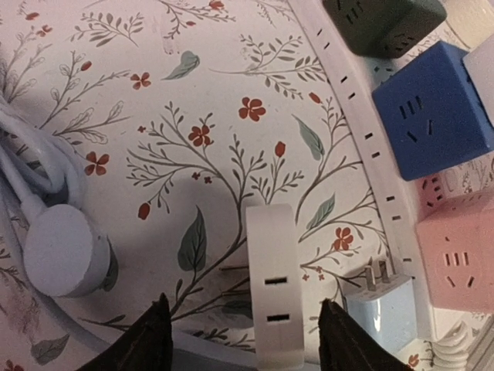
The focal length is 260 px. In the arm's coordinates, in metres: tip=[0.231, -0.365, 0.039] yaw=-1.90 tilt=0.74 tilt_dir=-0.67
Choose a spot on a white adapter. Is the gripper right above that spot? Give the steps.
White adapter: pixel (272, 245)
Going straight down, the gripper lands at: (245, 315)
Gap right in the image ≈ 0.002 m
Gap up in the image ≈ 0.028 m
Image right, in the arm's axes = (cos(yaw), sin(yaw)) = (cos(-1.90), sin(-1.90)) = (-0.323, -0.946)
Image up, in the arm's axes = (-sin(yaw), cos(yaw)) = (0.946, -0.323)
Move = gap right × image right + gap up × image up = 0.002 × (-0.323, -0.946) + 0.028 × (0.946, -0.323) = (0.026, -0.011) m
Goal = tip + move = (0.231, -0.365) + (0.026, -0.011) = (0.257, -0.376) m
Length of the move = √(0.026² + (-0.011)²) = 0.028 m
Lined up (within 0.02 m)? 0.028 ≥ 0.02, so no
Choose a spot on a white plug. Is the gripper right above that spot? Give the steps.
White plug: pixel (65, 249)
Going straight down, the gripper lands at: (245, 315)
Gap right in the image ≈ -0.069 m
Gap up in the image ≈ 0.023 m
Image right, in the arm's axes = (cos(yaw), sin(yaw)) = (cos(-1.90), sin(-1.90)) = (-0.323, -0.946)
Image up, in the arm's axes = (-sin(yaw), cos(yaw)) = (0.946, -0.323)
Move = gap right × image right + gap up × image up = -0.069 × (-0.323, -0.946) + 0.023 × (0.946, -0.323) = (0.044, 0.058) m
Goal = tip + move = (0.231, -0.365) + (0.044, 0.058) = (0.275, -0.307) m
Length of the move = √(0.044² + 0.058²) = 0.073 m
Lined up (within 0.02 m)? 0.073 ≥ 0.02, so no
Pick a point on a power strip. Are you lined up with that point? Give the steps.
Power strip: pixel (350, 73)
Going straight down, the gripper lands at: (245, 315)
Gap right in the image ≈ 0.072 m
Gap up in the image ≈ 0.132 m
Image right, in the arm's axes = (cos(yaw), sin(yaw)) = (cos(-1.90), sin(-1.90)) = (-0.323, -0.946)
Image up, in the arm's axes = (-sin(yaw), cos(yaw)) = (0.946, -0.323)
Move = gap right × image right + gap up × image up = 0.072 × (-0.323, -0.946) + 0.132 × (0.946, -0.323) = (0.102, -0.111) m
Goal = tip + move = (0.231, -0.365) + (0.102, -0.111) = (0.333, -0.476) m
Length of the move = √(0.102² + (-0.111)²) = 0.151 m
Lined up (within 0.02 m)? 0.151 ≥ 0.02, so no
